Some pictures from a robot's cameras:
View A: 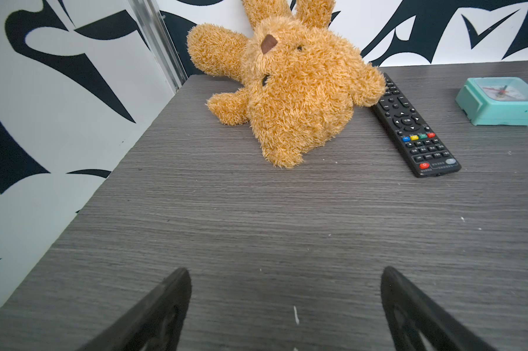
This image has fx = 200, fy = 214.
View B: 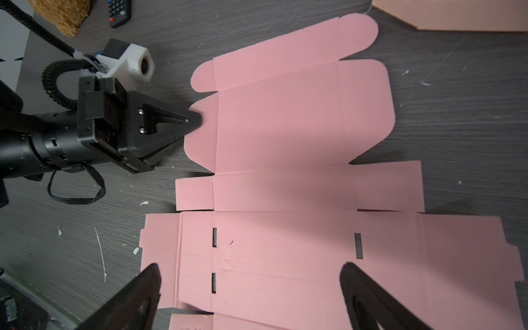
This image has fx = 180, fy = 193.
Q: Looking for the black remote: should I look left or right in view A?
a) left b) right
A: b
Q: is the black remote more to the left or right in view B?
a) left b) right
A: a
